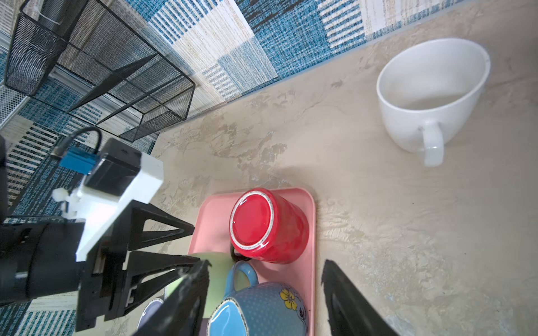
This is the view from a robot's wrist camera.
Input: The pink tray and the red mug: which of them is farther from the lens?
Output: pink tray
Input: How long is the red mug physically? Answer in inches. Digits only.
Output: 4.4
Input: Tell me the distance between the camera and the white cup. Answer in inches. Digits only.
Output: 8.7
